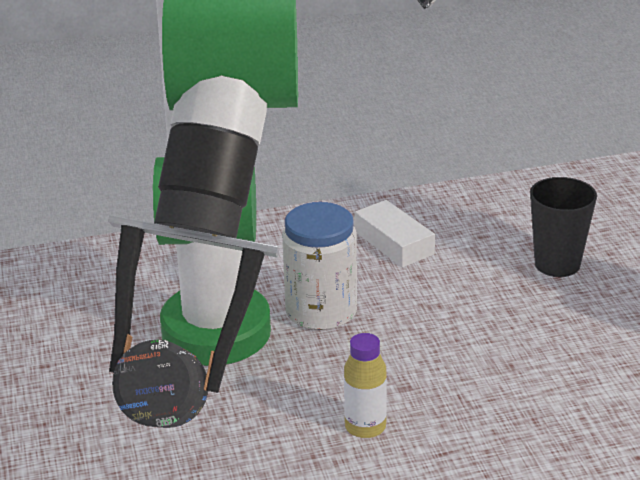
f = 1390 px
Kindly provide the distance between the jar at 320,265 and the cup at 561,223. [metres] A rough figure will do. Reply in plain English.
The jar at 320,265 and the cup at 561,223 are 0.3 m apart.
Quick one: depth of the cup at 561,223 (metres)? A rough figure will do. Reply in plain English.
The cup at 561,223 appears at a camera distance of 1.6 m.
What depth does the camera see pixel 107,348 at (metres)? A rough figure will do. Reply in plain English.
Pixel 107,348 appears at a camera distance of 1.6 m.
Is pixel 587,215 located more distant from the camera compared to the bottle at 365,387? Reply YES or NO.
YES
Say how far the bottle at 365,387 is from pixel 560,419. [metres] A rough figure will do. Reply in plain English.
Between the bottle at 365,387 and pixel 560,419, the distance is 0.2 m.
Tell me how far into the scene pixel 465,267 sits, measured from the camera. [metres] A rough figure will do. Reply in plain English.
The scene depth at pixel 465,267 is 1.7 m.
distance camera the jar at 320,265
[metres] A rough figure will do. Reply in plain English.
From the lens, the jar at 320,265 is about 1.5 m away.
